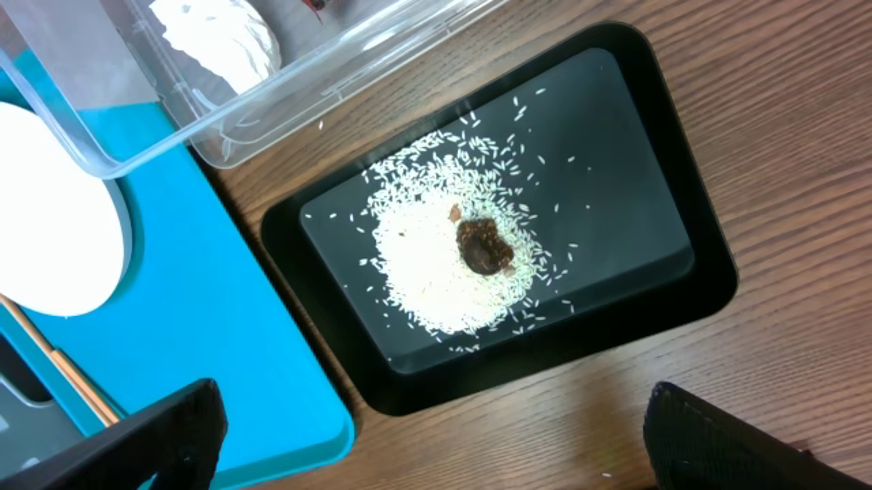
So how far away from us is the black tray at (x=651, y=279) in this picture? [centimeters] Number only.
=> 30.9
Horizontal alignment with the black tray at (x=651, y=279) requires moving which way, left or right?
=> right
